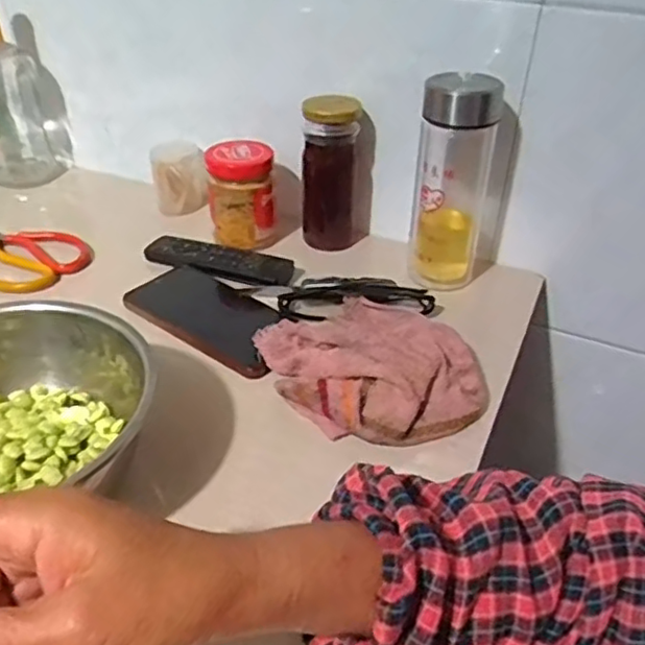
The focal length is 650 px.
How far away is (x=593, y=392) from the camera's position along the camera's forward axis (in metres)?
0.732

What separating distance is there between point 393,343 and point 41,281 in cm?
34.7

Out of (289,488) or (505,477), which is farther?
(289,488)

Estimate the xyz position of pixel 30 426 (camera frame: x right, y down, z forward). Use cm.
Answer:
(-19.2, 6.8, 42.6)

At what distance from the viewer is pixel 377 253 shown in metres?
0.697

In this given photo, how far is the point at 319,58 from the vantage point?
2.141ft

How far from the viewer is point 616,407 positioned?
73.3cm

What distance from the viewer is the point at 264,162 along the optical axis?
0.639 metres

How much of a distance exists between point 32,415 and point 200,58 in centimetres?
45.2

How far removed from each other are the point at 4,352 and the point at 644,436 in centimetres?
66.5

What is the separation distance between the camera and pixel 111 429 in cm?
44.1

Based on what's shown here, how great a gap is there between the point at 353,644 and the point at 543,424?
542 millimetres

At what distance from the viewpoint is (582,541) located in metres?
0.338

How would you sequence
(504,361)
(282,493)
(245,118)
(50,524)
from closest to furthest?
1. (50,524)
2. (282,493)
3. (504,361)
4. (245,118)

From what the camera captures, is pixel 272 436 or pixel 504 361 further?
pixel 504 361

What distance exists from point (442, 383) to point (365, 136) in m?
0.279

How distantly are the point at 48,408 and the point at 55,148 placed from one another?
50.1 centimetres

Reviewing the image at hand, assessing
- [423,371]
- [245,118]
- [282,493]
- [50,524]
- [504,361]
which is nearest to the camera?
[50,524]

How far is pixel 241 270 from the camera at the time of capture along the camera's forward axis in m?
0.615

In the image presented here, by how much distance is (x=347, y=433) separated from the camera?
0.461 m

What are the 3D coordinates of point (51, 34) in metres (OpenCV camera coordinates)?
(-0.317, -0.337, 0.760)

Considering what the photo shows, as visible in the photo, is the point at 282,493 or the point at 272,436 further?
the point at 272,436

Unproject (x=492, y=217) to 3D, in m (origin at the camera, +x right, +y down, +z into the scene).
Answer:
(0.168, -0.104, 0.643)
